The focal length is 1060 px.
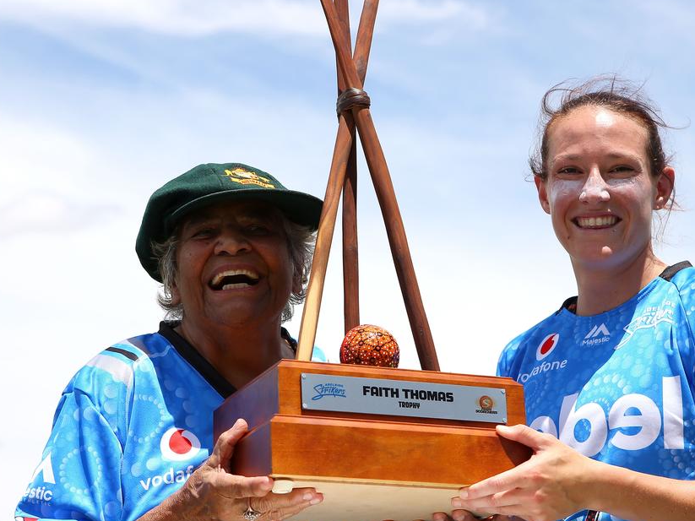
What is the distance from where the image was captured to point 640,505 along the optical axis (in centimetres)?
312

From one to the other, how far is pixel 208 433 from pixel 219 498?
0.70 meters

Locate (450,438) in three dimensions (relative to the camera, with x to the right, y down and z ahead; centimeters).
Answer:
(30, 53, 311)

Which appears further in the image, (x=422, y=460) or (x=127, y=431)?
(x=127, y=431)

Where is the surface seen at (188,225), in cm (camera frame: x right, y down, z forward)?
(-59, -13, 395)

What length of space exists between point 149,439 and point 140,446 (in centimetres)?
4

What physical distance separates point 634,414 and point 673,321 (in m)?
0.36

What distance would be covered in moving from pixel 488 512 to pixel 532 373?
91cm

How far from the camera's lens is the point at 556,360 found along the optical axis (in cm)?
396

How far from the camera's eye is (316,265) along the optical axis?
358 cm

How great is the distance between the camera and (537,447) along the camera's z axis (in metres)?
3.13

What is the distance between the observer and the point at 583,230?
12.6 feet

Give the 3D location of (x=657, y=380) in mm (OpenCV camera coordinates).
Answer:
(1031, 399, 3490)

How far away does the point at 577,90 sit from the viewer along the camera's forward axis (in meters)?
4.17

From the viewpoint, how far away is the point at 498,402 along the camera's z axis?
3.29 metres

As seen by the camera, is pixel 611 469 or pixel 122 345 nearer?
pixel 611 469

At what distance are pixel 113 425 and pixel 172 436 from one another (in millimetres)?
208

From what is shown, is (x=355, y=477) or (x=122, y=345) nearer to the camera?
(x=355, y=477)

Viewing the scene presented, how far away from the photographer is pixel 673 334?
11.6 ft

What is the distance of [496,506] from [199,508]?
89cm

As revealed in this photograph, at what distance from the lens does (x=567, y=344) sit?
3.99 meters
